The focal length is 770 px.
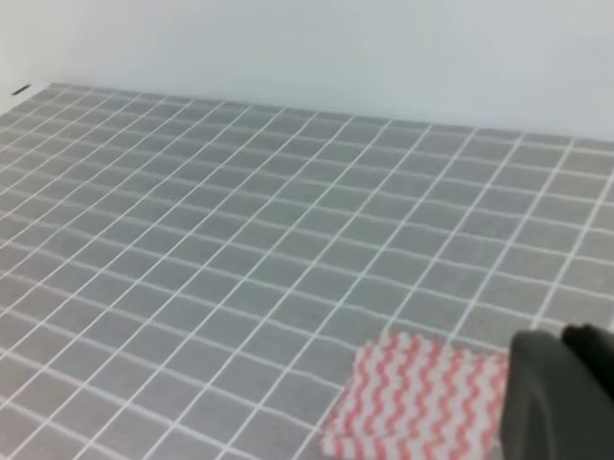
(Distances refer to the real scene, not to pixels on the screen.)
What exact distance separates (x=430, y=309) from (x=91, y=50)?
27.10 inches

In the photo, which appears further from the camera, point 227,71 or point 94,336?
point 227,71

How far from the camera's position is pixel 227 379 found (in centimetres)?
57.2

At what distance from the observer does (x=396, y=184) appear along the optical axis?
0.75 meters

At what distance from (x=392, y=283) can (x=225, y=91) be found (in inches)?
17.65

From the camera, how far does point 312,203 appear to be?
75.2cm

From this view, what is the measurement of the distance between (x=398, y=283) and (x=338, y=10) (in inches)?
13.24

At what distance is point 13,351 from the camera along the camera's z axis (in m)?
0.64

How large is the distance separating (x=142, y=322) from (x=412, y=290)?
8.88 inches

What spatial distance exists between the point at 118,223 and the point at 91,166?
5.88 inches

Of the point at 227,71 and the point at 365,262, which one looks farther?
the point at 227,71

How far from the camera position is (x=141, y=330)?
25.02 inches

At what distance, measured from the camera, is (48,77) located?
115.9 cm

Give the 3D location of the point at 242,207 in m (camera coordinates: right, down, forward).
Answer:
(-0.064, -0.023, 0.767)

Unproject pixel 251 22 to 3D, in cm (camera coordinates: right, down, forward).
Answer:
(-6.4, -24.0, 89.0)

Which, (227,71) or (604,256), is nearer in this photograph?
(604,256)

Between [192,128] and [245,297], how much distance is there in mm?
353

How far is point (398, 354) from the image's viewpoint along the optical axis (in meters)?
0.56

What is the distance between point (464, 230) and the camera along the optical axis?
26.58 inches

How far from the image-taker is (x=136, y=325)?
0.64 metres

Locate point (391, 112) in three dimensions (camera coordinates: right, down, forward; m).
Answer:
(0.093, -0.131, 0.865)
